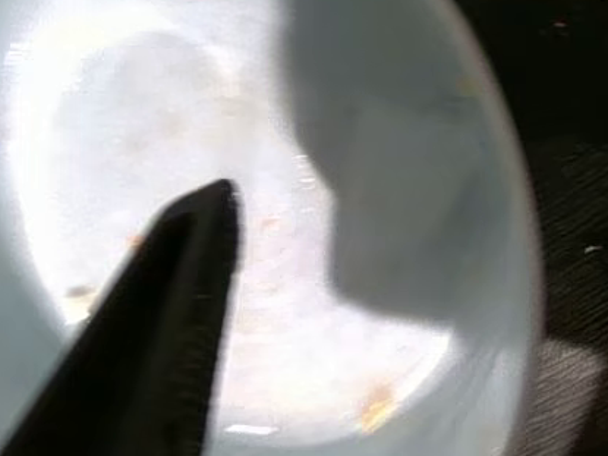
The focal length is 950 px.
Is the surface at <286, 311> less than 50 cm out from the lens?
yes
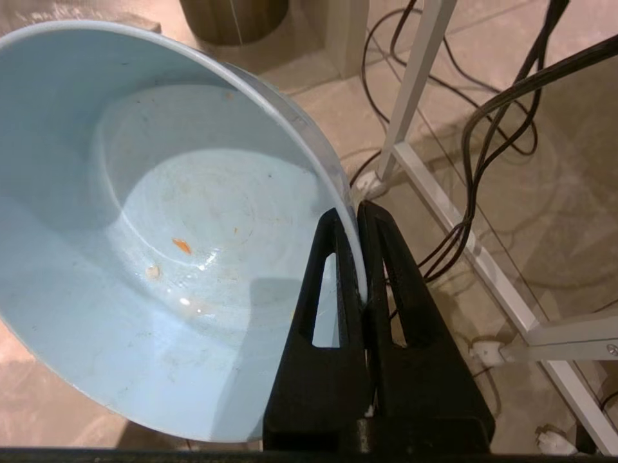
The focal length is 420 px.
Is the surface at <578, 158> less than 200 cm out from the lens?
yes
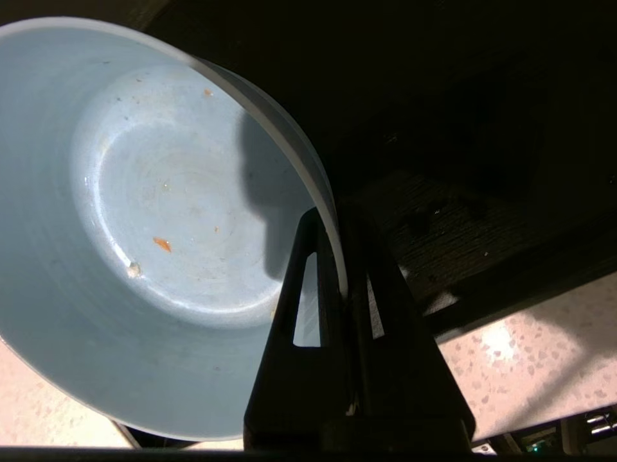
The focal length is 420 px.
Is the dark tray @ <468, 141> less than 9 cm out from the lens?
no
